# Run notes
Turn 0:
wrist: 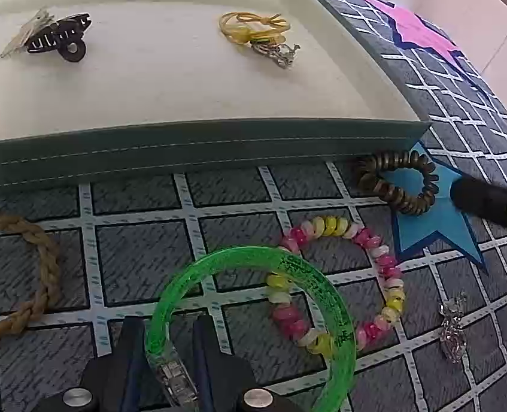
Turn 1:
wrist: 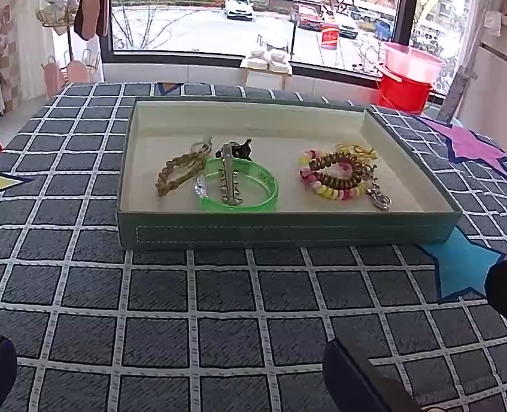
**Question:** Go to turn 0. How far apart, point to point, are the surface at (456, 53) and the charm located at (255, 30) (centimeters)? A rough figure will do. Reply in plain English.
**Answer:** The estimated distance from the charm located at (255, 30) to the surface at (456, 53) is 39 cm.

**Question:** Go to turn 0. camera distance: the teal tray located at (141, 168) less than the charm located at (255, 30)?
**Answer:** Yes.

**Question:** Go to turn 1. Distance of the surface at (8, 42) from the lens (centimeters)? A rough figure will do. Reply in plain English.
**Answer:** The scene depth at the surface at (8, 42) is 141 cm.

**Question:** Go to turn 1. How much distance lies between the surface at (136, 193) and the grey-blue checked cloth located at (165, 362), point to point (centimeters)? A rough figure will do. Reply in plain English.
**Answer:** The straight-line distance between the surface at (136, 193) and the grey-blue checked cloth located at (165, 362) is 16 cm.

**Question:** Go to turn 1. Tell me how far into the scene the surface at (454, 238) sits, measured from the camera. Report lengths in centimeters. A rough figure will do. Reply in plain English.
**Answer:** The estimated depth of the surface at (454, 238) from the camera is 32 cm.

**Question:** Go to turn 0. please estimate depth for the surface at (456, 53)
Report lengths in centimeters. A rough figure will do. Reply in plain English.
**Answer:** The surface at (456, 53) lies at roughly 46 cm from the camera.

